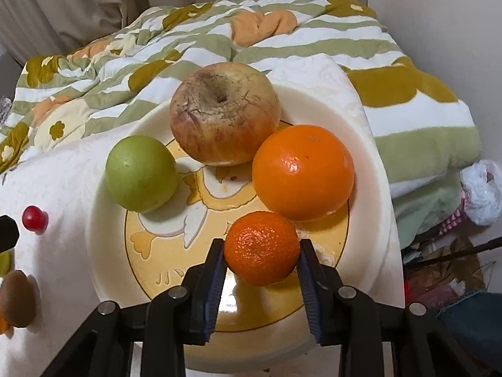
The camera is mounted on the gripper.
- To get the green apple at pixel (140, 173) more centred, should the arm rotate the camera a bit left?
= yes
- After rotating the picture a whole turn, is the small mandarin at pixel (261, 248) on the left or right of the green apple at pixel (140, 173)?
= right
